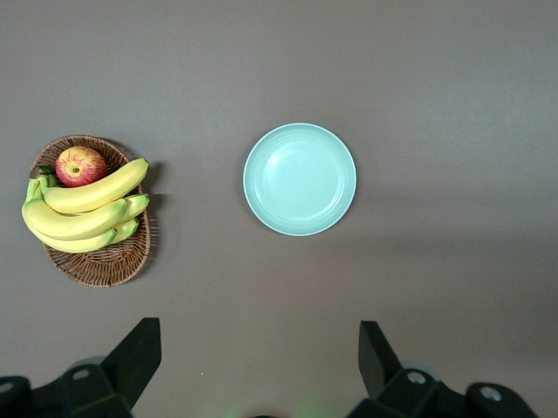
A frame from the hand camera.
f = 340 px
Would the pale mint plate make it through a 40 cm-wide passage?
Yes
